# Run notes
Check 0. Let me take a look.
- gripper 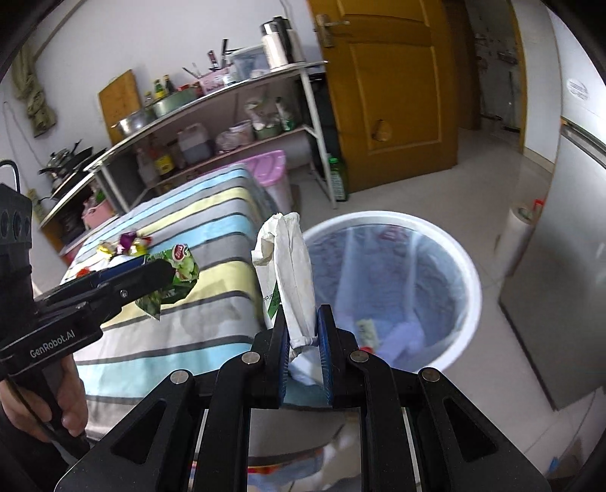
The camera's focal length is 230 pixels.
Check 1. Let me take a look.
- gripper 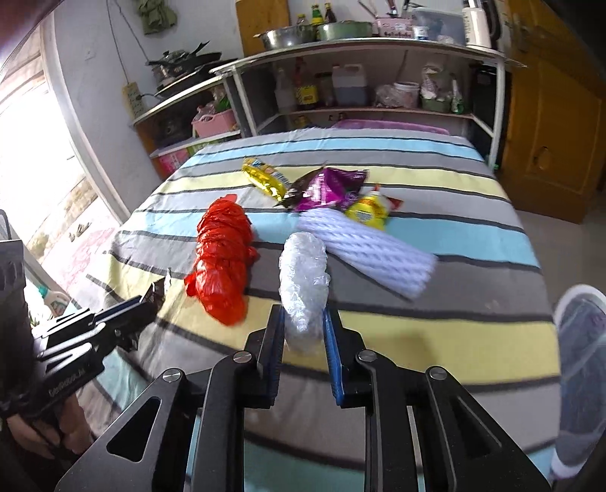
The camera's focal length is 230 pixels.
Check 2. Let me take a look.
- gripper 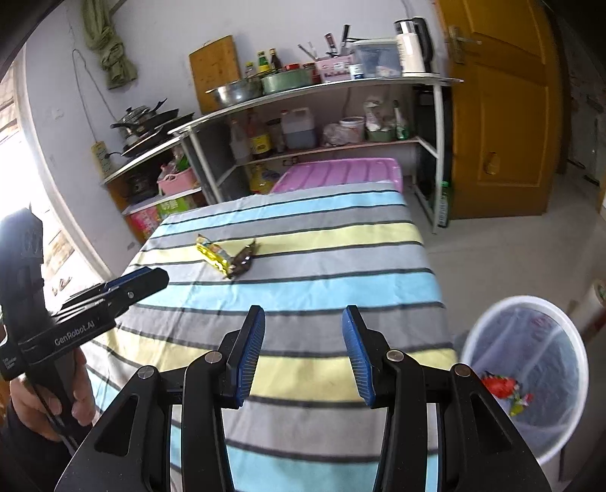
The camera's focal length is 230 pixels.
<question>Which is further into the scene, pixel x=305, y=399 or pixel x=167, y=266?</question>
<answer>pixel x=167, y=266</answer>
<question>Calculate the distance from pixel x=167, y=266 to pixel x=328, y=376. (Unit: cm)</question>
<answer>35.5 centimeters</answer>
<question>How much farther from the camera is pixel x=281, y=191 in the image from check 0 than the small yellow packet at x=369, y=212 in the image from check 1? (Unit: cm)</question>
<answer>75.5 centimeters</answer>
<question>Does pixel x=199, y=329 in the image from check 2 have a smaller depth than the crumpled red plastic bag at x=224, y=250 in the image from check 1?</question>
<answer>no</answer>
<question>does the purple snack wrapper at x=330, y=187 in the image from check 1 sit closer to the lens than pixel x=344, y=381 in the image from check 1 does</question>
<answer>no</answer>
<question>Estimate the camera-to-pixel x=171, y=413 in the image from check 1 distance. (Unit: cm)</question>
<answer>4.8 centimeters</answer>
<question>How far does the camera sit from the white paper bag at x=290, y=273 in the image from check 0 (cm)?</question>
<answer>11.6 centimeters</answer>
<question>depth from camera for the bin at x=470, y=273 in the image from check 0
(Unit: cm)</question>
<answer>20.8 centimeters</answer>
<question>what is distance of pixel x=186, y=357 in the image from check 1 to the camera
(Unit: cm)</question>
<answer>15.1 centimeters</answer>
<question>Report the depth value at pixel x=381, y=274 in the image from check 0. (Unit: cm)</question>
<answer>36.3 centimeters</answer>
